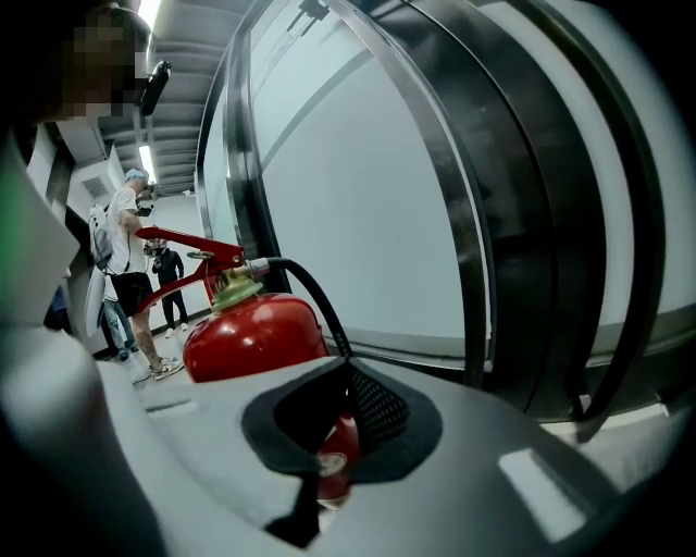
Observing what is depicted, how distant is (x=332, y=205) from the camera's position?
376mm

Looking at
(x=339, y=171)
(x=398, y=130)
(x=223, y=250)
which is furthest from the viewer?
(x=339, y=171)

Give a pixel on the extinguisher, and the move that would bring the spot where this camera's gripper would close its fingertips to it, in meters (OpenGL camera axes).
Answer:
(251,333), offset (-0.060, 0.014, 0.007)

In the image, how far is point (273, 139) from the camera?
0.463 m

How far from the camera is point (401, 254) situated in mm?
300

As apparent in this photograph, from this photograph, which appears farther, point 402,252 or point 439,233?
point 402,252

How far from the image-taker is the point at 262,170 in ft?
1.801

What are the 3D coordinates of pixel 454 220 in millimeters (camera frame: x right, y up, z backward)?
(109, 58, -150)

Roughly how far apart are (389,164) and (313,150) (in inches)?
9.17

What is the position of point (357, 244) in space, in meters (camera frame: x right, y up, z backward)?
(0.017, 0.071, -0.360)

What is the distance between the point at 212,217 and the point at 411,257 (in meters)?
2.392

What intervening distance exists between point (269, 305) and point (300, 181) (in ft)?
1.413

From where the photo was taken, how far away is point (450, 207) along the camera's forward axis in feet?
0.485

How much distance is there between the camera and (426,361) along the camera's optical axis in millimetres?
311

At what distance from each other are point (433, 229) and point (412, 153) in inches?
5.33

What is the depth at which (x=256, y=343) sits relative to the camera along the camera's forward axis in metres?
0.098

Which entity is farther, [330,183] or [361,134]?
[330,183]

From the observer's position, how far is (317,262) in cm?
46.9
